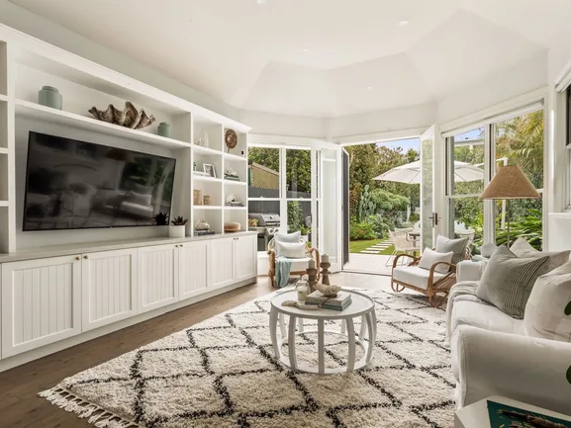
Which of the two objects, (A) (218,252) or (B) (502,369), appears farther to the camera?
(A) (218,252)

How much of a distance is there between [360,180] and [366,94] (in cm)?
492

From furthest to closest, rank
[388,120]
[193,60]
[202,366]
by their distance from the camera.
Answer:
[388,120], [193,60], [202,366]

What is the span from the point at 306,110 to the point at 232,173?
1.92 m

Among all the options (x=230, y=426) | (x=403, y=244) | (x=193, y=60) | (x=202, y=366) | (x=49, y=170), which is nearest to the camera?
(x=230, y=426)

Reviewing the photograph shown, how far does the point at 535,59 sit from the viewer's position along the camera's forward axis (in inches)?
143

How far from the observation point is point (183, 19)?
3808 millimetres

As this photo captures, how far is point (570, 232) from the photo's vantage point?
280 cm

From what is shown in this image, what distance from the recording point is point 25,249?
286 cm

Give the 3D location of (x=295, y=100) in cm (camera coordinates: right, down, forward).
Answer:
(17, -194, 590)

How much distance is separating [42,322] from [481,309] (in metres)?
3.18

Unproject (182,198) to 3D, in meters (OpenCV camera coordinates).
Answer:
(-1.31, -0.20, 4.44)

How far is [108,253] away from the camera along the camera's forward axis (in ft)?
10.3

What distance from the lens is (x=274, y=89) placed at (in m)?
5.63

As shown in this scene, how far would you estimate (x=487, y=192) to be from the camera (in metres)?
3.39

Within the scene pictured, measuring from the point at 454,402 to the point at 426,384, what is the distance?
235 millimetres

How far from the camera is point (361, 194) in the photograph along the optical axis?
10.4m

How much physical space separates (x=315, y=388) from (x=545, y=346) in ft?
4.24

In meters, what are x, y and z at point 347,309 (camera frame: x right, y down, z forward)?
(0.43, 0.66, 2.37)

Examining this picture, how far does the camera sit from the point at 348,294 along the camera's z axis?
8.82 ft

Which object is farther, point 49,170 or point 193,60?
point 193,60

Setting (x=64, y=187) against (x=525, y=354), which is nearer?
(x=525, y=354)

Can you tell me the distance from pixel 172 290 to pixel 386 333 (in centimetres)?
229
